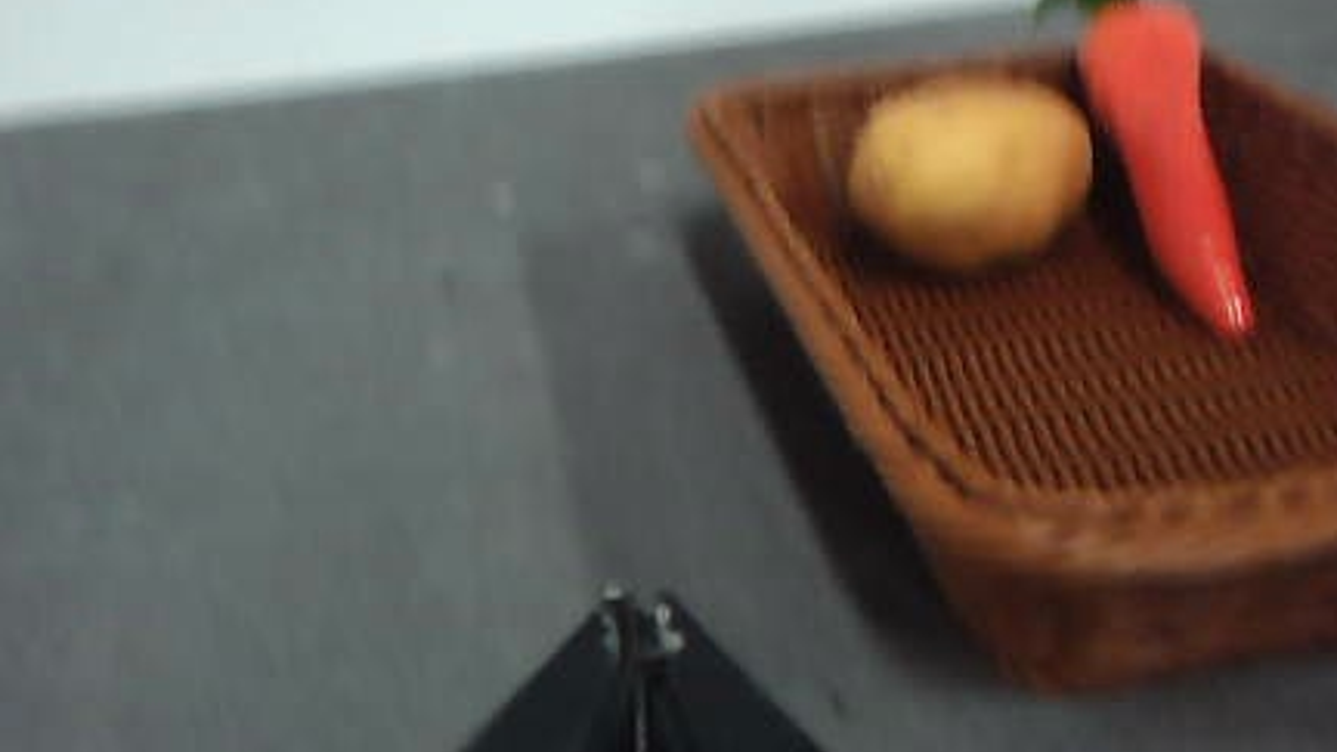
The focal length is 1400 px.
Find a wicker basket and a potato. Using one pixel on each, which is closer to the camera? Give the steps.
Wicker basket: at (1053, 512), depth ≈ 25.7 cm
Potato: at (970, 168), depth ≈ 42.6 cm
Depths: 25.7 < 42.6
Closer: wicker basket
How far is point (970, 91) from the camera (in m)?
0.449
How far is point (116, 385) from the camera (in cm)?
45.4
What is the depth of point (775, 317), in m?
0.469
